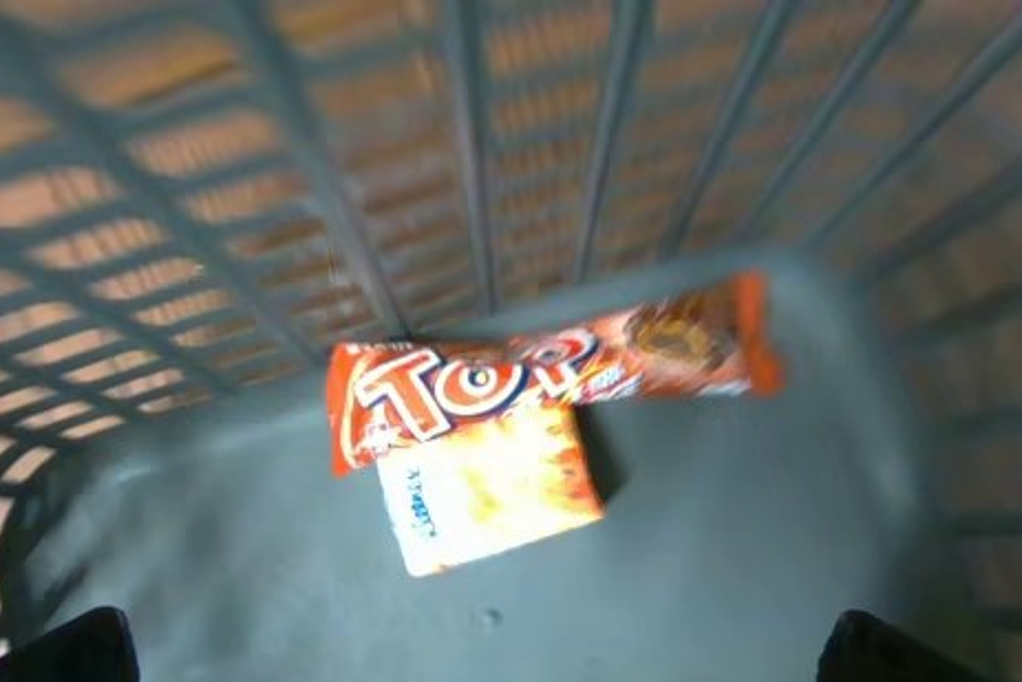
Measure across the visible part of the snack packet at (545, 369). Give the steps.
Actual size ≈ 17.2 cm
Edge pixels: (327, 411), (763, 329)
Apparent size = √((763 - 327)² + (411 - 329)²) = 444 px
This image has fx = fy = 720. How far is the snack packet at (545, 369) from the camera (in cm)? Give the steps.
Distance from the camera = focal length × actual size / apparent size = 720 × 17.2 / 444 = 27.9 cm
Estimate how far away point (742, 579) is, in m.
0.280
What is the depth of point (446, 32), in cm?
12.9
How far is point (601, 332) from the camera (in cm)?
27.3
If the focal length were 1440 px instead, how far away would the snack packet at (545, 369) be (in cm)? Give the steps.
Distance from the camera = focal length × actual size / apparent size = 1440 × 17.2 / 444 = 55.8 cm
